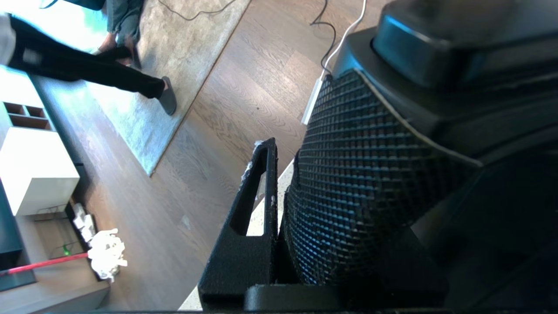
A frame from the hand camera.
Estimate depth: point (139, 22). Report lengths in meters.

About 2.10 meters.

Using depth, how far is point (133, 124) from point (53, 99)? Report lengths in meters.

1.47 meters or so.

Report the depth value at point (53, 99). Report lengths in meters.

It's about 2.85 meters away.

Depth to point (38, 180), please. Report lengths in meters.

Estimated at 2.11 meters.

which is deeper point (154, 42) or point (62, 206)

Point (62, 206) is further.

